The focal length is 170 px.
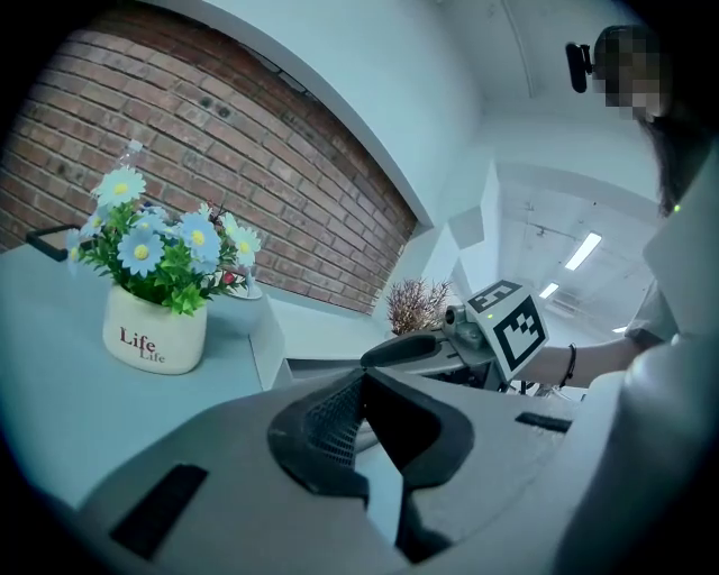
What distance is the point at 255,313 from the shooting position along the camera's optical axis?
13.50 inches

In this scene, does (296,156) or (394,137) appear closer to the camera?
(296,156)

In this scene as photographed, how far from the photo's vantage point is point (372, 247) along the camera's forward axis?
2.890 ft

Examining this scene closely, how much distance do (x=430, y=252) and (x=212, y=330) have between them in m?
1.007

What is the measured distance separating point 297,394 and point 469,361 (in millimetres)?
137

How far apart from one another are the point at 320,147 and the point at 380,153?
0.238 metres

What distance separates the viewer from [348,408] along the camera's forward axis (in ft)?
0.262

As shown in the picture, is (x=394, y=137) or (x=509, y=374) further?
(x=394, y=137)

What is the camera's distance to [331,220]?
26.72 inches

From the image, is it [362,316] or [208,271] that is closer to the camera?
[208,271]

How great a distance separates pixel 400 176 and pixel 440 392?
0.833 meters

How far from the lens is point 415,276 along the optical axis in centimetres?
96.1

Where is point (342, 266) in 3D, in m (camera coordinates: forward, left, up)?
(0.794, 0.088, 0.092)

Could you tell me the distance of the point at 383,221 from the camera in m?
0.866

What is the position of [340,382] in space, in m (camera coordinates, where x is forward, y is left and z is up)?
(0.083, 0.010, -0.051)

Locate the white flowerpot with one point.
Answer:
(154, 336)

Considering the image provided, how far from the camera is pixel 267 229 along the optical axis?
0.531 meters

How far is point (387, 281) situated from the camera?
1062 millimetres
